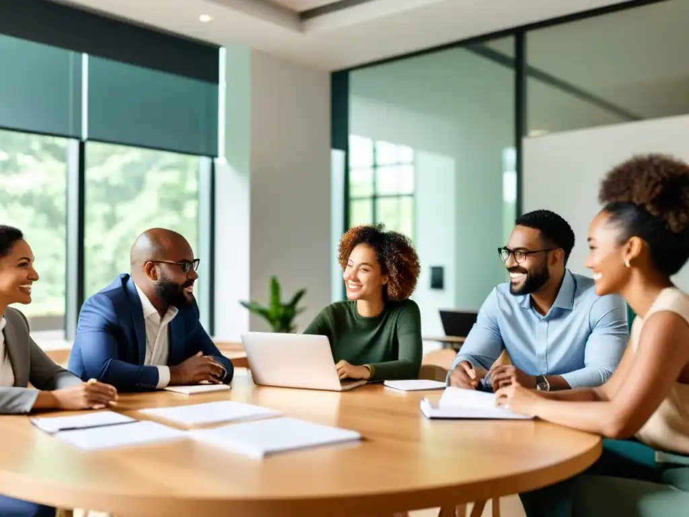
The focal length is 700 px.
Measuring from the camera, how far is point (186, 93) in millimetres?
6223

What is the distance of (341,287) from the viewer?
7.22 m

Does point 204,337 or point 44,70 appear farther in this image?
point 44,70

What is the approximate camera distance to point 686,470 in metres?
1.72

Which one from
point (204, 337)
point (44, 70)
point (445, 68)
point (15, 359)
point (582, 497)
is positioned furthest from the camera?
point (445, 68)

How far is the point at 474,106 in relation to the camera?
6.06m

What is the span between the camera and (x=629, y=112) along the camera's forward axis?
5211mm

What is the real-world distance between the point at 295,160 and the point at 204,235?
3.70ft

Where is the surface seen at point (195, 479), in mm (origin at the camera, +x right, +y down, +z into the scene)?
(-274, 407, 1283)

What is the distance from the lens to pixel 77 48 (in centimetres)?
543

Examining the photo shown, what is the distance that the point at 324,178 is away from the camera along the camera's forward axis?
7.01m

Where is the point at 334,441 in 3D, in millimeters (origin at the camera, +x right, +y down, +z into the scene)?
(-23, 409, 1561)

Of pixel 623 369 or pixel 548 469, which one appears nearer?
pixel 548 469

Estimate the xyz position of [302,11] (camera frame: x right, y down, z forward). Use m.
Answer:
(-0.36, -2.11, 5.98)

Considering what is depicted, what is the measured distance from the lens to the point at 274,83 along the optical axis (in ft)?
21.5

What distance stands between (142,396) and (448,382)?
3.38 feet

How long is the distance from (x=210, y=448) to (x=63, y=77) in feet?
15.2

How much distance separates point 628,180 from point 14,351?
6.04ft

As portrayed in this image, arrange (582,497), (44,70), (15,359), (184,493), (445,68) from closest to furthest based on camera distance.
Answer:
(184,493)
(582,497)
(15,359)
(44,70)
(445,68)

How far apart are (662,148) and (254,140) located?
3.39 meters

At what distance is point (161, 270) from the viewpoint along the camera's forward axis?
261 centimetres

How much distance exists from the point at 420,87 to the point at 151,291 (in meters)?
4.45

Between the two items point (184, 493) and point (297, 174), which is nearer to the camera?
point (184, 493)
